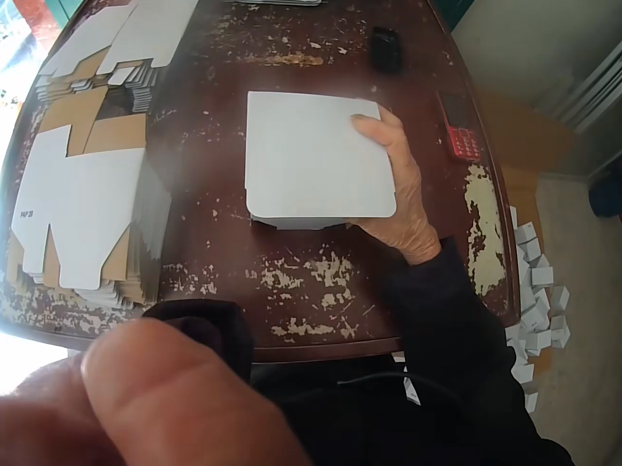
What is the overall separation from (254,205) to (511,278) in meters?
0.409

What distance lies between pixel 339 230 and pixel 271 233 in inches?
3.29

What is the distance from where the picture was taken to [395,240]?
0.264m

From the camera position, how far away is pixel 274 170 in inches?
8.08

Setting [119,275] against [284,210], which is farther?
[119,275]

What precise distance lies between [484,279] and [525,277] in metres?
0.975

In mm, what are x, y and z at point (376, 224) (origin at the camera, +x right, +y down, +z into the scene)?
(55, -7, 247)

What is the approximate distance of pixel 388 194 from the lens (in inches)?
8.75

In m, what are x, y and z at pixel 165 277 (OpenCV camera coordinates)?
(-0.174, 0.053, 0.321)

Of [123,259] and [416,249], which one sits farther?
[416,249]

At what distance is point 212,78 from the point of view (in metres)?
0.389

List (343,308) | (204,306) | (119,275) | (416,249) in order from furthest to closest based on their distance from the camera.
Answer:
(343,308) > (416,249) > (119,275) > (204,306)

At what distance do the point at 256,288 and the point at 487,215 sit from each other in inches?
14.27

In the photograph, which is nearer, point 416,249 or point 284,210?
point 284,210

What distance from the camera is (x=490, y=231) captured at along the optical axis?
0.404 m

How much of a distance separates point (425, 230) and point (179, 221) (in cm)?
28.0

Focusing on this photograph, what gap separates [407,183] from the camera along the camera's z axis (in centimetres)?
23.8

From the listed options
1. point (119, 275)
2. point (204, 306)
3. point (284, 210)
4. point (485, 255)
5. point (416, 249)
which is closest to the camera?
point (204, 306)

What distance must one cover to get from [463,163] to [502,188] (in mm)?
81

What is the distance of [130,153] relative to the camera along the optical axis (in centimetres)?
24.2

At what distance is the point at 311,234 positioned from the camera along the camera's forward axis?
0.360 metres

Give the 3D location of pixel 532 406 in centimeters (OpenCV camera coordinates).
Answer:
(118.6, 91.0, 102.6)

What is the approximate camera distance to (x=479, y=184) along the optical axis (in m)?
0.421
